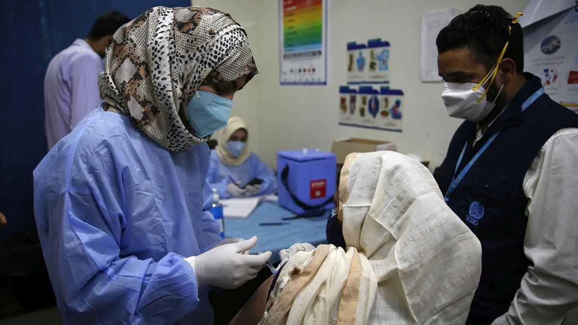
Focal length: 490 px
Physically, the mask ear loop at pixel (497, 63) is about 0.9 feet in length.
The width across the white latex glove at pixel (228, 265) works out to 0.3 feet.
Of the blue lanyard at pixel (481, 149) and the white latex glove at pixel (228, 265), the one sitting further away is the blue lanyard.
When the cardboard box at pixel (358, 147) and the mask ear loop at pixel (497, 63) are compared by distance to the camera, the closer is the mask ear loop.
